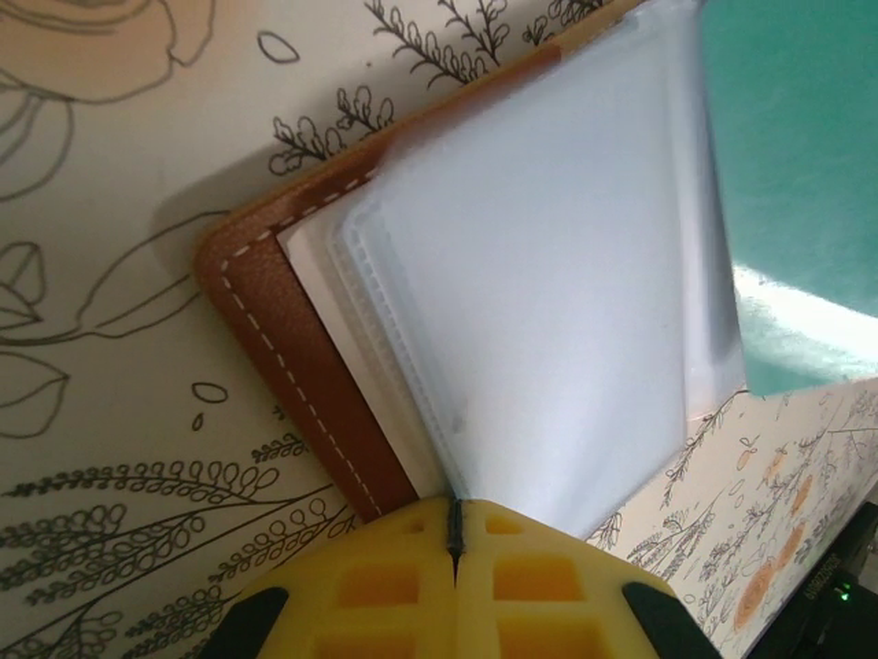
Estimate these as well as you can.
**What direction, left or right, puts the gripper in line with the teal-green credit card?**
right

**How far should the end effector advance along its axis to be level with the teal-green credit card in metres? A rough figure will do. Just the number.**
0.04

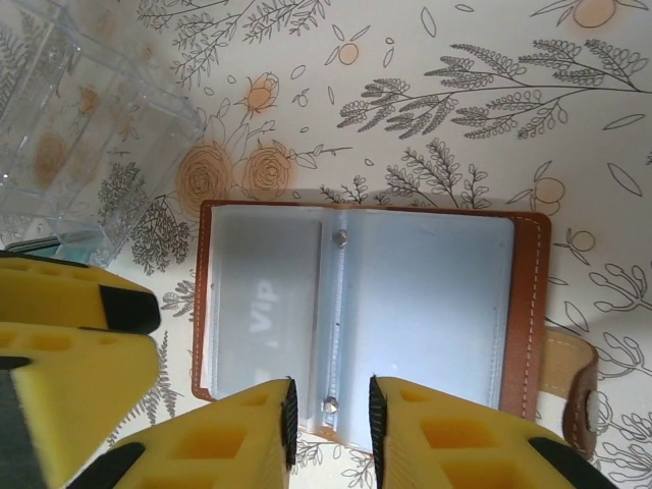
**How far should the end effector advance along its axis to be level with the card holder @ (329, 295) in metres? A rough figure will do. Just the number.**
0.07

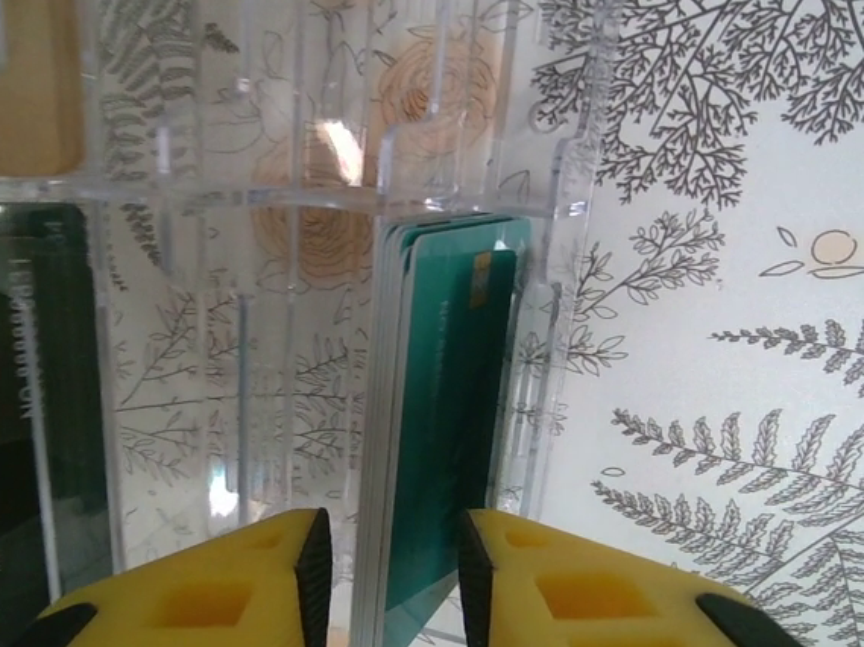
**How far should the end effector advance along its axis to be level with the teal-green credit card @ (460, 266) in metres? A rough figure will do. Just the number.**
0.03

